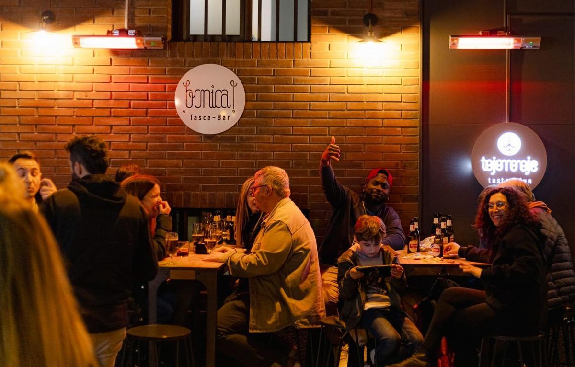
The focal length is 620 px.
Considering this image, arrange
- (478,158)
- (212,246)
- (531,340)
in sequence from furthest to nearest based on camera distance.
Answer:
(478,158) > (212,246) > (531,340)

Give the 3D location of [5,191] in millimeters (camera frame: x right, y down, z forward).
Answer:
(-537, 15, 1179)

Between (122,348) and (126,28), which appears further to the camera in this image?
(126,28)

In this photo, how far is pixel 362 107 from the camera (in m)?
6.80

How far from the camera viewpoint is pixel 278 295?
193 inches

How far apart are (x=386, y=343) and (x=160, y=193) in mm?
3210

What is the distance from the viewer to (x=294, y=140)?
682cm

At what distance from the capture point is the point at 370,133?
679 centimetres

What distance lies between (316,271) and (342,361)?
1.64 meters

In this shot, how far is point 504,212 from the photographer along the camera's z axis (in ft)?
16.1

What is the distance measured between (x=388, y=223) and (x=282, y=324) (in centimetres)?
206

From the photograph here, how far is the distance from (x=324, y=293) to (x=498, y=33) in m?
3.20

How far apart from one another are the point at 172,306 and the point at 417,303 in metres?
2.26

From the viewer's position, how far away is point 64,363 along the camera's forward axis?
1127 millimetres

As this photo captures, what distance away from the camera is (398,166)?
6.78 metres

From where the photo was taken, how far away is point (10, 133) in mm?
6852

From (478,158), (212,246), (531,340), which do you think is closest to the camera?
(531,340)

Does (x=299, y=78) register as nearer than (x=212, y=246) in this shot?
No

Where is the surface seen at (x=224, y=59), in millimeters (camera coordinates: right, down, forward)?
(-694, -1364, 6809)

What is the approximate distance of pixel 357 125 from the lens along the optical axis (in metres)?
6.80

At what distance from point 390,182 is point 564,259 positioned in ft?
6.26

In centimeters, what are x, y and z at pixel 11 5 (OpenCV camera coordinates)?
(-306, -197, 684)

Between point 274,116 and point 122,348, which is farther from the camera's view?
point 274,116
